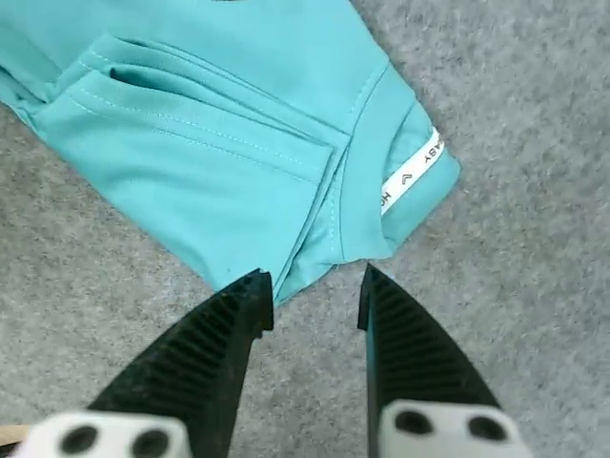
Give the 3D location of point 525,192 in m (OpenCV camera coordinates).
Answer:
(0.113, -0.015, 0.217)

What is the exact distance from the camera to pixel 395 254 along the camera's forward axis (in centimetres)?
22.7

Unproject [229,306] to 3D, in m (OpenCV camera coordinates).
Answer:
(-0.019, 0.022, 0.115)

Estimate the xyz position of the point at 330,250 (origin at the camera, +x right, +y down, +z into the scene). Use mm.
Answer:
(14, 13, 199)

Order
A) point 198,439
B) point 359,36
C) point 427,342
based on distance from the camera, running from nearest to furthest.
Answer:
1. point 198,439
2. point 427,342
3. point 359,36

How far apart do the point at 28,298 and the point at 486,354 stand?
255 mm

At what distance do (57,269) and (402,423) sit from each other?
207mm

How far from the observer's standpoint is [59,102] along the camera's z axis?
18.3 centimetres

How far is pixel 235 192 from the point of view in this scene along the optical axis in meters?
0.194

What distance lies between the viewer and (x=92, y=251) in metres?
0.222

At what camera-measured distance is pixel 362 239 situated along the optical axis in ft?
0.645

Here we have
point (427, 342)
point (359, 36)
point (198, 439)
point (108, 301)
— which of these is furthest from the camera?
point (108, 301)

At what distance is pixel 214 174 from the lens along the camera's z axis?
0.191 meters

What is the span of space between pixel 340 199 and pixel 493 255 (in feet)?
0.311

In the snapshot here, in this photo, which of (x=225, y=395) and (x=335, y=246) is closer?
(x=225, y=395)

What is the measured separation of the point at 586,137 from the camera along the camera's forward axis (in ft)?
0.681

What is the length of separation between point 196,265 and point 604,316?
0.744 ft

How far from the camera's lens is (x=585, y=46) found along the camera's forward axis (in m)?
0.193

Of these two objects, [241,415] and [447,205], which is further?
[241,415]

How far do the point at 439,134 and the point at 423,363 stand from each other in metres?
0.139

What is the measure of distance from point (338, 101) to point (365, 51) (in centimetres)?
2.4

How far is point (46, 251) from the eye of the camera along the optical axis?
222 millimetres

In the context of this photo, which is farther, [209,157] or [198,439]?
[209,157]
